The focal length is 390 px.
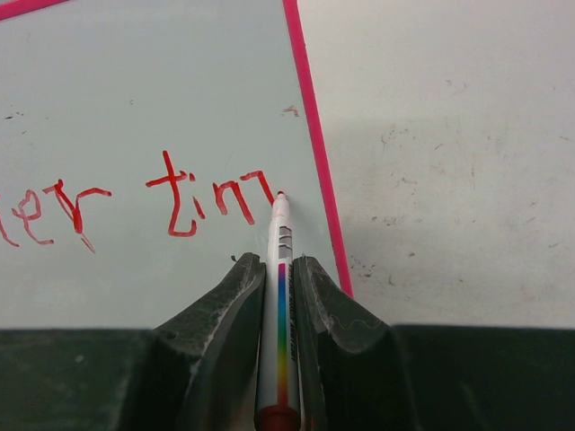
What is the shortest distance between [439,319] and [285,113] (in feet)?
0.678

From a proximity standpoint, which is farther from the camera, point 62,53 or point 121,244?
point 121,244

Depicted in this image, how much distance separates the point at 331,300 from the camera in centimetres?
9.5

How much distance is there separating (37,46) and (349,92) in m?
0.302

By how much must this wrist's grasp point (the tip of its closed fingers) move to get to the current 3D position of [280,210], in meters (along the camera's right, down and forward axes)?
(0.000, -0.020, 0.031)

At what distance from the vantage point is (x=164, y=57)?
17.5cm

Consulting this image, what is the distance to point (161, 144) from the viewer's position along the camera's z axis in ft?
0.624

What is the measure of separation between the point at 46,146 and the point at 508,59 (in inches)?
16.42

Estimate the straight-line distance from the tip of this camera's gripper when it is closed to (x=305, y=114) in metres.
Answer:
0.072

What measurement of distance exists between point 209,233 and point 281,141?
0.063m

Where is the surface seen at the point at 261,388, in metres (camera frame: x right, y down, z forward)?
(-0.006, 0.042, 0.095)

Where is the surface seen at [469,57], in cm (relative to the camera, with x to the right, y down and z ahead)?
(18.9, -16.4, 40.2)

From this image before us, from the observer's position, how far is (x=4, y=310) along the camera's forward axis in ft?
0.783

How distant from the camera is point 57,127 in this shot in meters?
0.191

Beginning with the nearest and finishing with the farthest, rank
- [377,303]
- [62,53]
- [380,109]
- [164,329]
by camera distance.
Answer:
[164,329]
[62,53]
[377,303]
[380,109]

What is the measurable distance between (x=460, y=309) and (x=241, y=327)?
0.264m

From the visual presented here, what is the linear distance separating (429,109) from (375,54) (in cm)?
9.8

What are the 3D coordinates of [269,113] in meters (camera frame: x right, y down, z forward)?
(-0.008, -0.047, 0.180)

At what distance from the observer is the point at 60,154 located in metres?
0.197

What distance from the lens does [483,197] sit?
0.332m

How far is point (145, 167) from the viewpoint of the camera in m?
0.196

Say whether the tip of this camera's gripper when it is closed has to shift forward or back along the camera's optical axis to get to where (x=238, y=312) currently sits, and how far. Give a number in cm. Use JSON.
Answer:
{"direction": "back", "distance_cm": 6.3}

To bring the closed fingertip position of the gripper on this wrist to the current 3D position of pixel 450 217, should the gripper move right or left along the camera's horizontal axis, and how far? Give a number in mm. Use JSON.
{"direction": "right", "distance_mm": 141}

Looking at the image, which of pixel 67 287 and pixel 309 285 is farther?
pixel 67 287

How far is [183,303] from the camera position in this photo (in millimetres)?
226

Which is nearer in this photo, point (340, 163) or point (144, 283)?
point (144, 283)

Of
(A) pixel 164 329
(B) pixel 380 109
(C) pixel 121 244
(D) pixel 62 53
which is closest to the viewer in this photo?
(A) pixel 164 329
